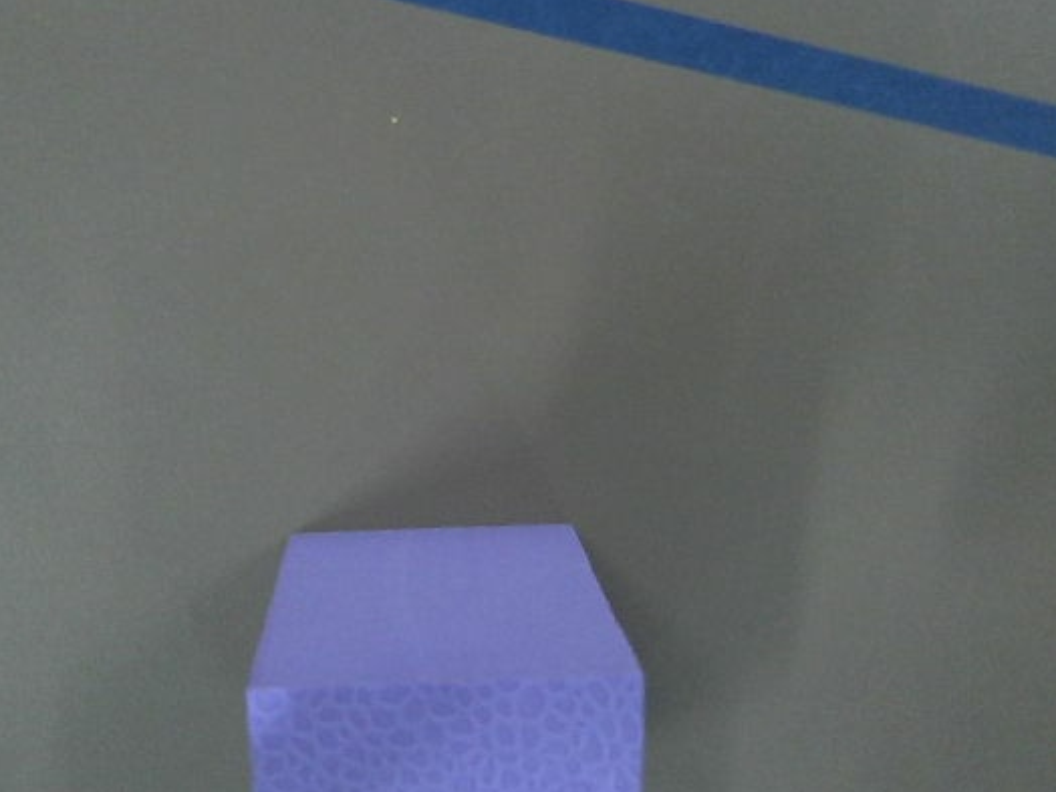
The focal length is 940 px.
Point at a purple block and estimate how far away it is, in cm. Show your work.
Pixel: (438, 666)
Opposite edges: (254, 664), (637, 664)
Span in the image = 637 − 254 = 383 px
Real span ≈ 6.1 cm
Depth = focal length × real span / span in the image = 940 × 6.1 / 383 = 15.0 cm
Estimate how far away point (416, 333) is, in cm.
19.5
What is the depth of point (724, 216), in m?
0.192
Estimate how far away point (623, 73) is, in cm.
18.6
